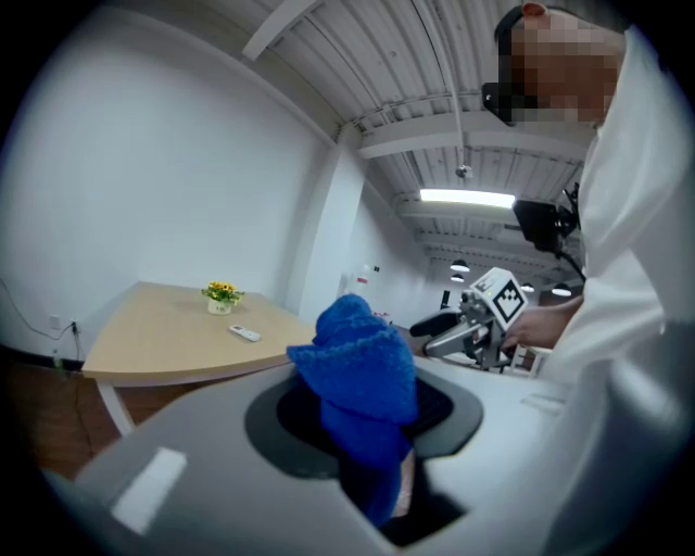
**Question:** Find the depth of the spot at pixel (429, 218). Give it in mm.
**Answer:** 3576 mm

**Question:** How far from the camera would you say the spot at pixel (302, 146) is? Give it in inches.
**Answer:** 54.7 in

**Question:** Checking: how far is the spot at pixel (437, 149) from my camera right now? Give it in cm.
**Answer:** 166.4 cm

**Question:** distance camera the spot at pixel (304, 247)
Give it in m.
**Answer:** 1.592 m

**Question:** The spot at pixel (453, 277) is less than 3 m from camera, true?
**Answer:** no

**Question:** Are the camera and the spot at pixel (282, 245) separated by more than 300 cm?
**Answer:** no

